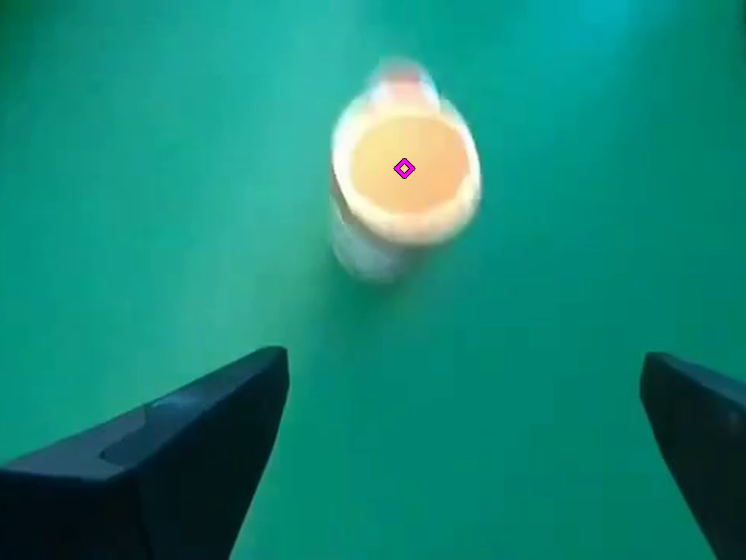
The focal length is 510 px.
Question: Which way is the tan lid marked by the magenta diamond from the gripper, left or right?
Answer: Left

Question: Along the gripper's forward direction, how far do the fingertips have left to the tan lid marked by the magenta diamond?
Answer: Approximately 115mm

